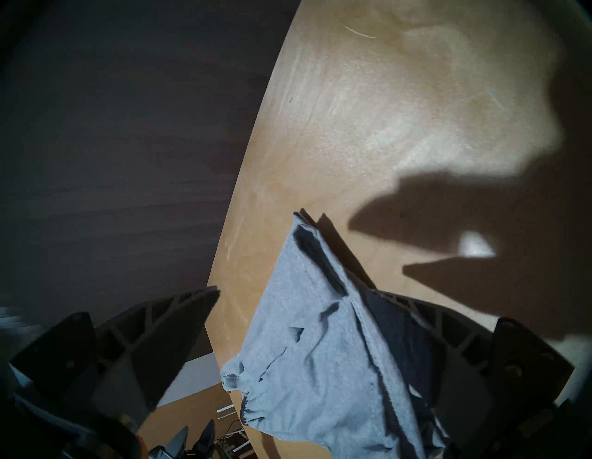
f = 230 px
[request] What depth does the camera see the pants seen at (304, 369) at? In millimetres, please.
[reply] 237
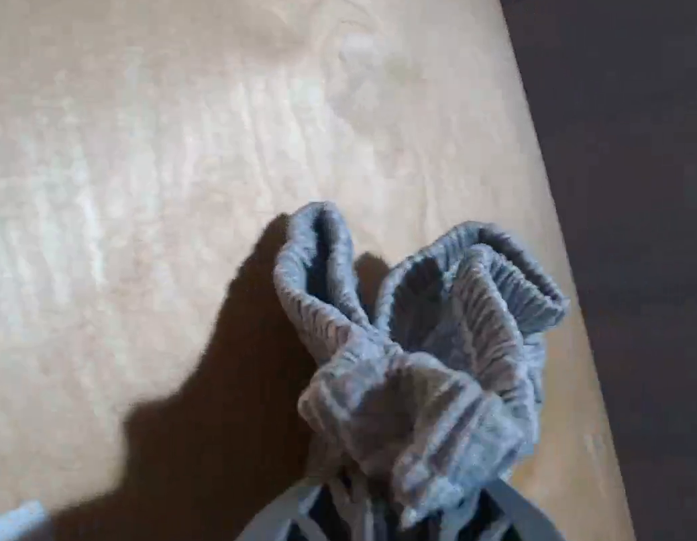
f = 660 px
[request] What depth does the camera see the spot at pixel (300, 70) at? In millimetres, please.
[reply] 213
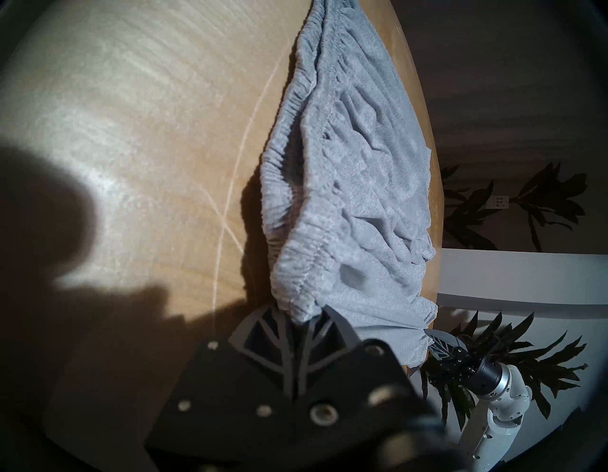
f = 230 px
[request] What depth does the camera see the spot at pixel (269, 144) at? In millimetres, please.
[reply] 106
